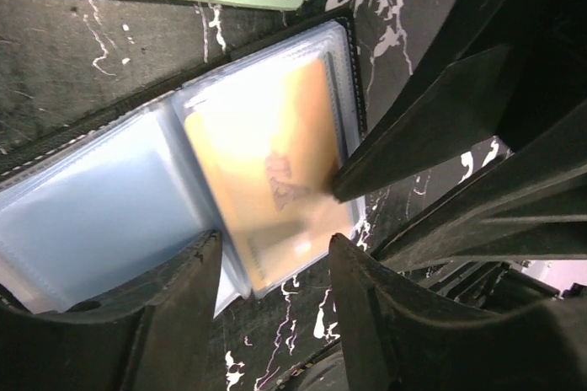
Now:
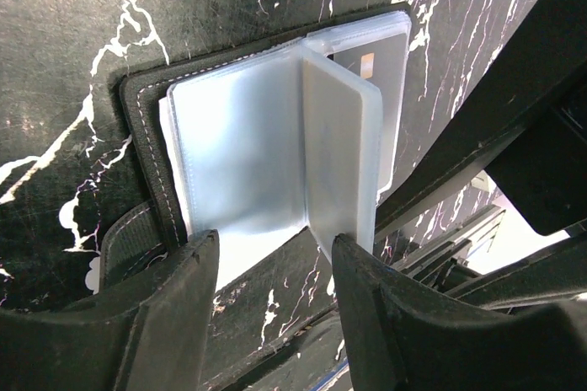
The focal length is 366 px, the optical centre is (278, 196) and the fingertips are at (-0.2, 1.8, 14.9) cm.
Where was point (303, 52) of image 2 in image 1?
[176, 108]
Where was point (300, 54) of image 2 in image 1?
[173, 110]
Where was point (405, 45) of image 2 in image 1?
[336, 63]
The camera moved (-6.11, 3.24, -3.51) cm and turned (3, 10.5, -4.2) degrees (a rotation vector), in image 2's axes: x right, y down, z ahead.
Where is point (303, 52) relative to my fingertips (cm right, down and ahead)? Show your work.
Same point in image 1: (176, 108)
Lens distortion: small
Corrected for the turn = (176, 108) rotated by (-3, -10.5, 4.2) degrees = (107, 113)
Disparity in x = 107 − 303 = -196 px
Pixels from centre = 107 − 278 = -171 px
Depth = (focal length × move right − pixels from centre × move ahead) / disparity = (366 × (-6.11) − (-171) × (-3.51)) / (-196) = (-2236.26 − 600.21) / (-196) = -2836.47 / (-196) = 14.5 cm
Right of the camera = (x − centre x) × depth / focal length = (303 − 278) × 14.5 / 366 = 1.0 cm
Down from the camera = (y − centre y) × depth / focal length = (52 − 196) × 14.5 / 366 = -5.7 cm
Offset = (right, down, depth) − fingertips = (1.0, -5.7, 14.5) − (-0.2, 1.8, 14.9) = (1.2, -7.5, -0.4) cm
Would the fingertips close on that exact spot? no
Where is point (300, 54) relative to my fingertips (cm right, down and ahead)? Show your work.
Same point in image 1: (173, 110)
Lens distortion: small
Corrected for the turn = (173, 110) rotated by (-3, -10.5, 4.2) degrees = (104, 114)
Disparity in x = 104 − 300 = -196 px
Pixels from centre = 104 − 278 = -174 px
Depth = (focal length × move right − pixels from centre × move ahead) / disparity = (366 × (-6.11) − (-174) × (-3.51)) / (-196) = (-2236.26 − 610.74) / (-196) = -2847 / (-196) = 14.5 cm
Right of the camera = (x − centre x) × depth / focal length = (300 − 278) × 14.5 / 366 = 0.9 cm
Down from the camera = (y − centre y) × depth / focal length = (54 − 196) × 14.5 / 366 = -5.6 cm
Offset = (right, down, depth) − fingertips = (0.9, -5.6, 14.5) − (-0.2, 1.8, 14.9) = (1.1, -7.4, -0.4) cm
Would the fingertips close on that exact spot? no
